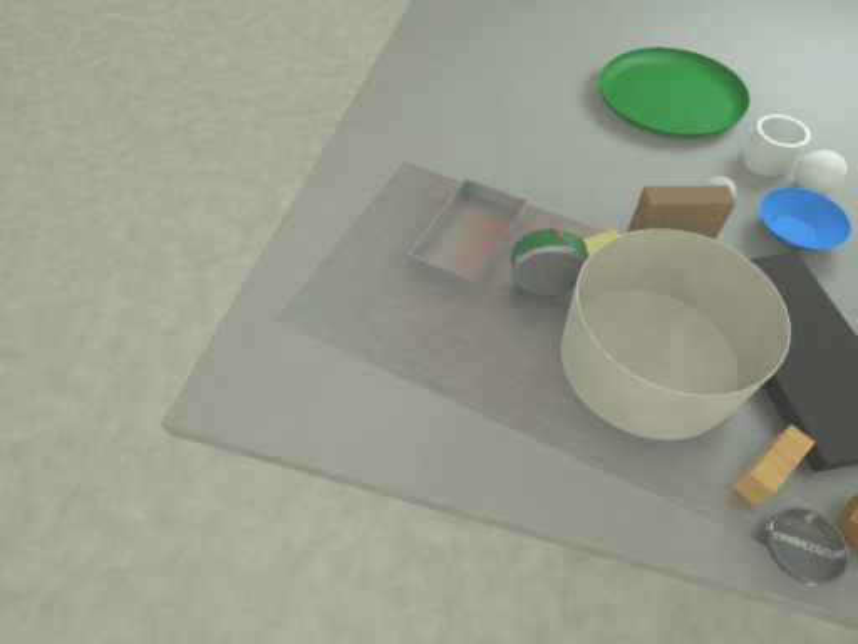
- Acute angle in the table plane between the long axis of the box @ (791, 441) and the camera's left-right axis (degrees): 41°
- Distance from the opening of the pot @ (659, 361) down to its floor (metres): 0.10 meters
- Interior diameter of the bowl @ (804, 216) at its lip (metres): 0.10 meters
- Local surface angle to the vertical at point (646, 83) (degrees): 90°
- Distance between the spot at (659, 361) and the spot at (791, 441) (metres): 0.14 meters
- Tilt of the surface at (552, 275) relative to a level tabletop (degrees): 90°
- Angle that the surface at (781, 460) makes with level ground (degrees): 0°
